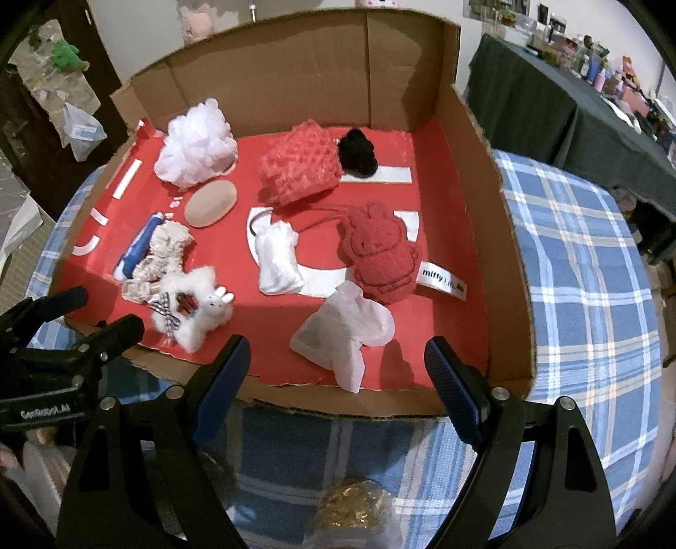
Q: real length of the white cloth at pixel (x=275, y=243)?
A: 4.9 cm
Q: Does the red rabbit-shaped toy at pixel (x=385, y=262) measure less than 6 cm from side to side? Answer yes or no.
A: yes
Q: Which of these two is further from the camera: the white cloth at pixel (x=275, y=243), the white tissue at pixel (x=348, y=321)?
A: the white cloth
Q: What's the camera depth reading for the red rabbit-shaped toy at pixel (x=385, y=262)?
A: 14.8 cm
